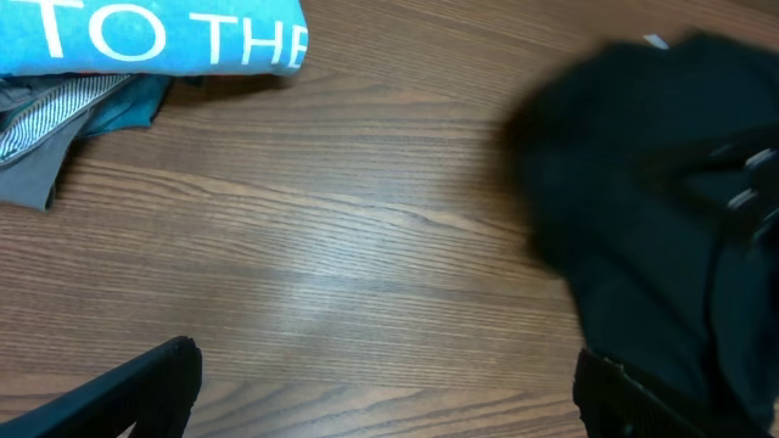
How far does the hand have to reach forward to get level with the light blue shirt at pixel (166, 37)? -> 20.4 centimetres ahead.
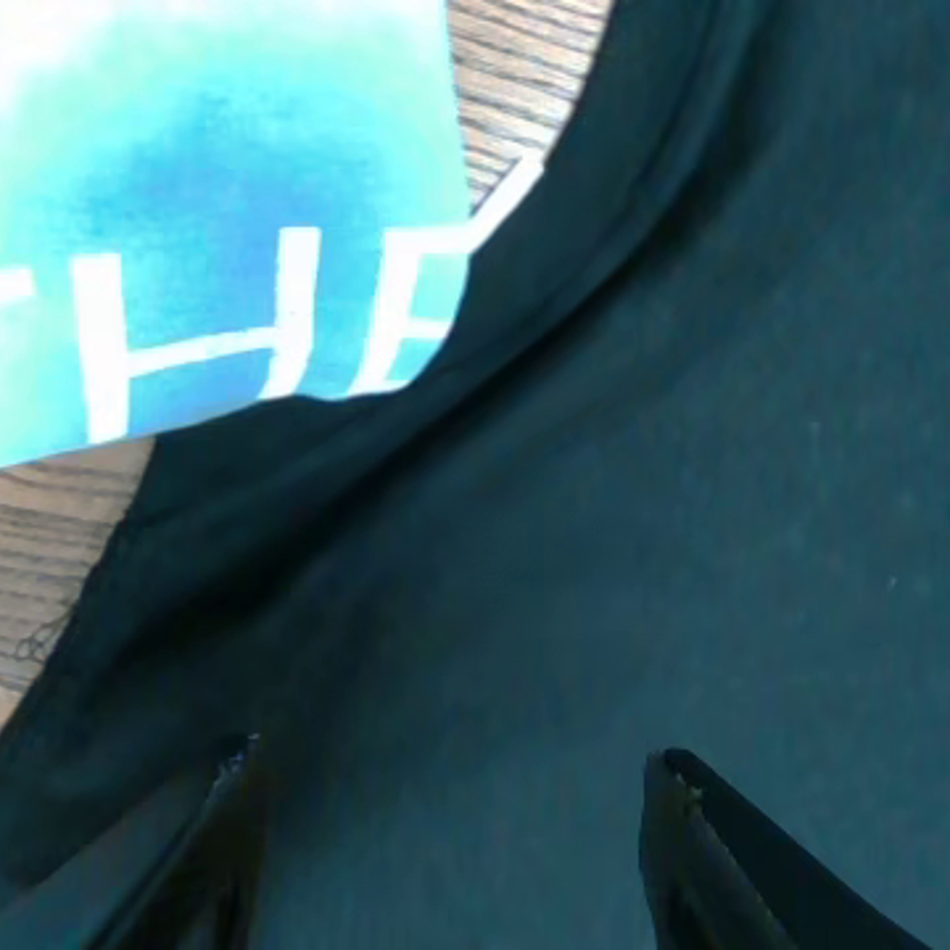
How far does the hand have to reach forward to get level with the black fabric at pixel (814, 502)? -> 10.4 centimetres ahead.
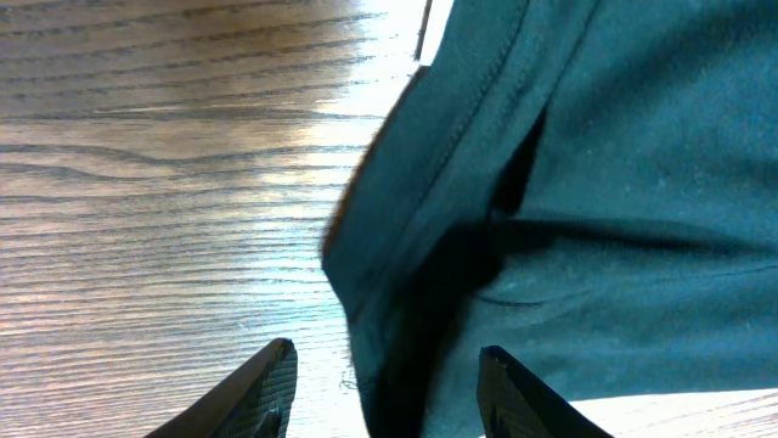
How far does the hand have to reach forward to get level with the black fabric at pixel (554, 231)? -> 4.7 centimetres ahead.
